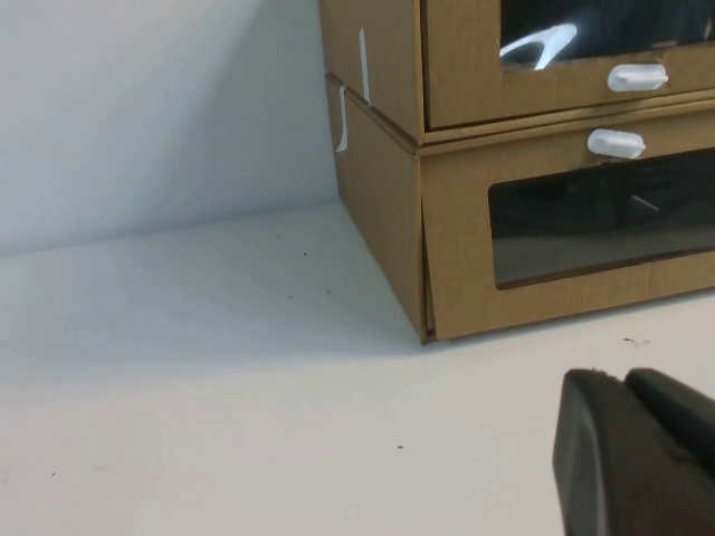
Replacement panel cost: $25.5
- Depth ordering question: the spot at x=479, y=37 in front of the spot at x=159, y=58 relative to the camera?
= Yep.
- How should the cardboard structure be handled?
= Handle it gently, without squeezing or pushing hard, because cardboard can bend or tear.
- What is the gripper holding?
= The gripper doesn't appear to be holding anything.
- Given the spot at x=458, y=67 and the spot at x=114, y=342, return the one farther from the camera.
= spot at x=114, y=342
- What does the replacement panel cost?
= The replacement panel costs $25.5.
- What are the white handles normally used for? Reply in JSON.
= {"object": "white handles", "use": "pulling doors or drawers open and closed"}
